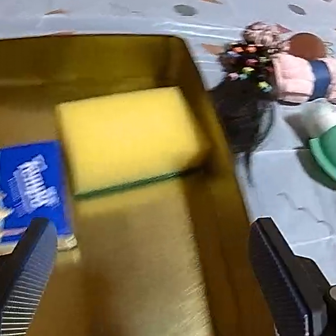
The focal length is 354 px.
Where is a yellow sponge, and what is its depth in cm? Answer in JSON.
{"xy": [131, 139], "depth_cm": 25.2}
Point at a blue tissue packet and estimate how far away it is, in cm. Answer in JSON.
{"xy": [30, 191], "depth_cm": 21.3}
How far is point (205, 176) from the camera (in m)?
0.271
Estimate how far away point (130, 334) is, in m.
0.192
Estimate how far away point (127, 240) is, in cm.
23.4
